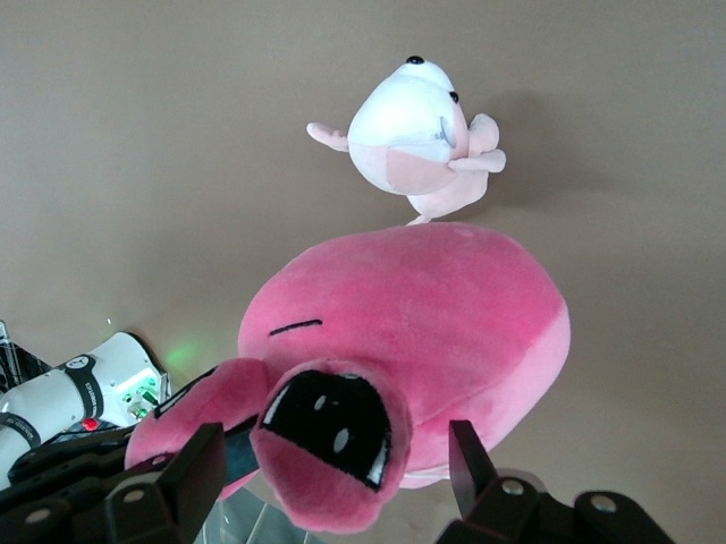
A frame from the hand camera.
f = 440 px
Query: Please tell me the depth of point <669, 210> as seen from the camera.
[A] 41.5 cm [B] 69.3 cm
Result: [A]
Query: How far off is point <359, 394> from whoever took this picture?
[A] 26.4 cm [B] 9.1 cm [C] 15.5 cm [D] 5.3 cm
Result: [C]
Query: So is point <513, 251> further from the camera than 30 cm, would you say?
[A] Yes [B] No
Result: [B]
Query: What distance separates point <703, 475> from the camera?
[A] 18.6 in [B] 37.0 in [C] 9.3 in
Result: [A]
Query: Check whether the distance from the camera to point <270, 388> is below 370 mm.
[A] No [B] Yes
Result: [B]
